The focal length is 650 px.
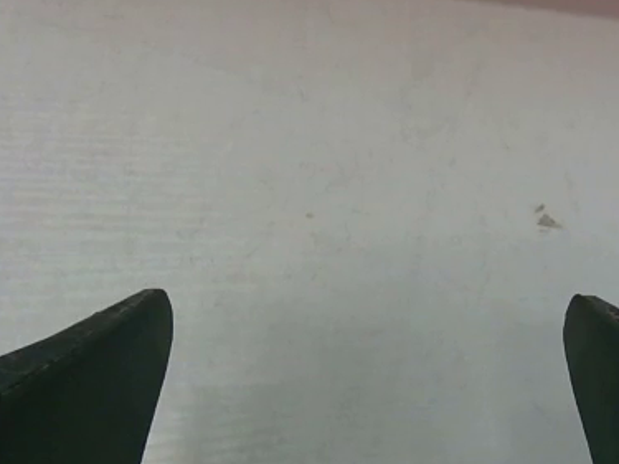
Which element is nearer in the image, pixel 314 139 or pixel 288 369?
pixel 288 369

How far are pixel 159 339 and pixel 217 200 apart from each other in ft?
0.30

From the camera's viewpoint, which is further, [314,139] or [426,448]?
[314,139]

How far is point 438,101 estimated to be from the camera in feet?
0.85

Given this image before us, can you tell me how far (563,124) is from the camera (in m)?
0.26

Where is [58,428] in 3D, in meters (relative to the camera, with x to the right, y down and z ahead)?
(-0.037, 0.029, 0.101)

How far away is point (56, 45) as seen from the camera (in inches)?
9.95

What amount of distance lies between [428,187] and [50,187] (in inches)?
5.16

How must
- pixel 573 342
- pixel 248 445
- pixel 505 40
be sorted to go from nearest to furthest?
pixel 573 342 → pixel 248 445 → pixel 505 40

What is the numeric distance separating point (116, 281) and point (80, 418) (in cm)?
11.1

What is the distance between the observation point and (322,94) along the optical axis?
25.4 cm

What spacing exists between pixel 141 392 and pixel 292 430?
0.07 meters

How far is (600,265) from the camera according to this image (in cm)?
23.2

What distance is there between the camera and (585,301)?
0.13 metres

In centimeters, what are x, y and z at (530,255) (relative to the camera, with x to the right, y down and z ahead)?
(8.1, 0.8, 23.1)

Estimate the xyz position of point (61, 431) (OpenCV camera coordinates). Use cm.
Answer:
(-3.7, 3.0, 10.2)

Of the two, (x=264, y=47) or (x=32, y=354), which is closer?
(x=32, y=354)

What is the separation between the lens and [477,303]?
0.22 metres

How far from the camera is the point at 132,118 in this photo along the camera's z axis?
24.2 centimetres

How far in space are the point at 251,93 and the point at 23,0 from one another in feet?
0.31

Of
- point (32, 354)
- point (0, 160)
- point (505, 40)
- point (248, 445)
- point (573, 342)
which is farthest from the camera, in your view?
point (505, 40)

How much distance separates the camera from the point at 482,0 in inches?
11.20

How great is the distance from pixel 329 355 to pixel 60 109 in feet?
0.42
